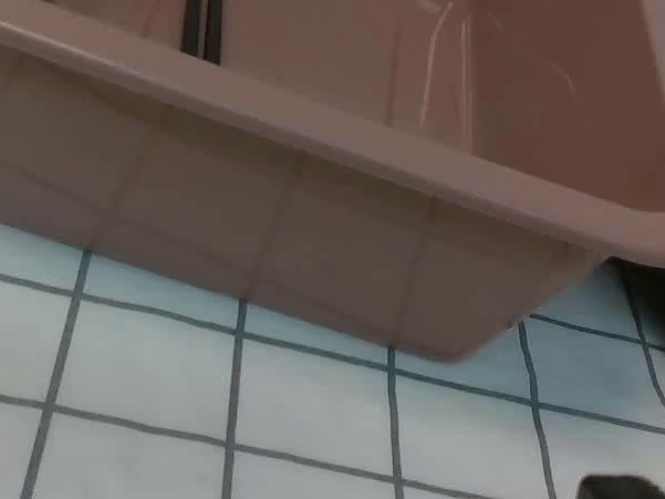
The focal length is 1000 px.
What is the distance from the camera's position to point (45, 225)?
278mm

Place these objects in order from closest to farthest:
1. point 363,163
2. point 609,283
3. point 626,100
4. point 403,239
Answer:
point 363,163 → point 403,239 → point 626,100 → point 609,283

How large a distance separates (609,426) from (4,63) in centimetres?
20.7

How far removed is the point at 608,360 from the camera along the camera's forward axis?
33.8 centimetres

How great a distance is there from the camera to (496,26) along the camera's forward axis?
44.2 cm

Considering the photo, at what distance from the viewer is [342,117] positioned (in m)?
0.23

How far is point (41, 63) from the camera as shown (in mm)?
225

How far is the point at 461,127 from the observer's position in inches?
16.06

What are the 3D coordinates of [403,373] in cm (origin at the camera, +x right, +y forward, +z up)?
(2.1, 29.8, -3.7)

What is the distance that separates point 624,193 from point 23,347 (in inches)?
6.67

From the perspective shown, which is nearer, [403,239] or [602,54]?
[403,239]

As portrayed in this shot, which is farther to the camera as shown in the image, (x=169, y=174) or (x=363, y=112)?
(x=363, y=112)

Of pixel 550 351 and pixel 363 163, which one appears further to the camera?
pixel 550 351

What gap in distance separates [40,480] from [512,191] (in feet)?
0.42

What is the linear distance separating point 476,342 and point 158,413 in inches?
3.77

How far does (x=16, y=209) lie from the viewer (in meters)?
0.27

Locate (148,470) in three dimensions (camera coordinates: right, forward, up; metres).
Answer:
(-0.045, 0.241, -0.054)

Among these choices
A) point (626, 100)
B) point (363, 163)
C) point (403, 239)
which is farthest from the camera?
point (626, 100)

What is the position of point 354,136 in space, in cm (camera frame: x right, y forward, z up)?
(0.5, 22.4, 2.5)

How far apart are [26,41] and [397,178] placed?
85 millimetres

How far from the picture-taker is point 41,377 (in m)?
0.25

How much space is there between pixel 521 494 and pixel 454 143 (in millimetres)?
161

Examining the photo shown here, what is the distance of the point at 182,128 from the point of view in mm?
235
